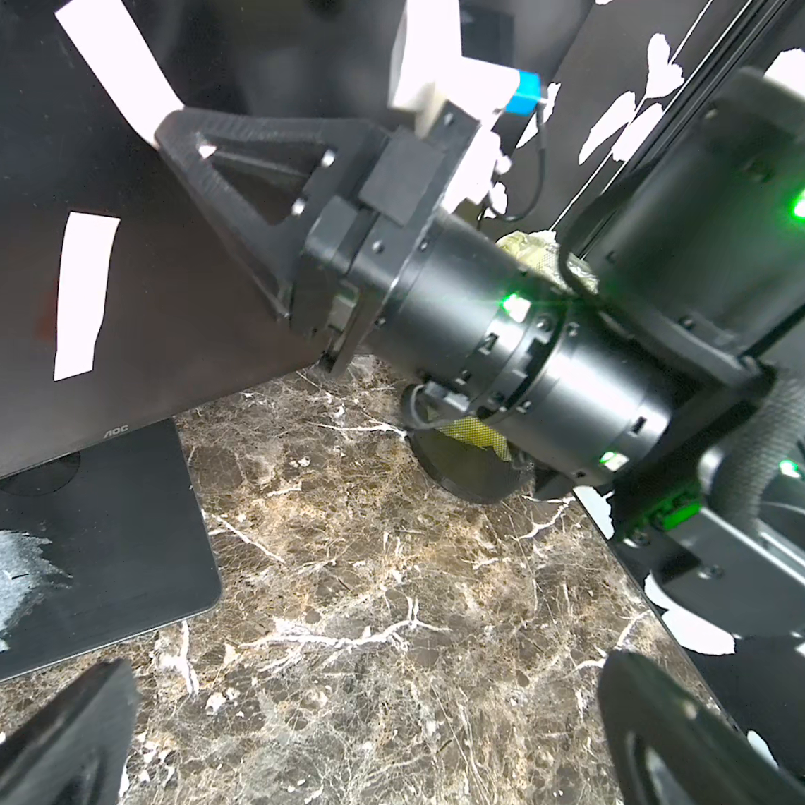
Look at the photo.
How far is the thin pale sticky note at x=89, y=236 in front of your fingers, counting only the direction they point in cm? -> 14.5
What is the lateral distance, with direction, from the gripper tips to the thin pale sticky note at x=89, y=236 in cm? Use signs: + is left. -> 11.2
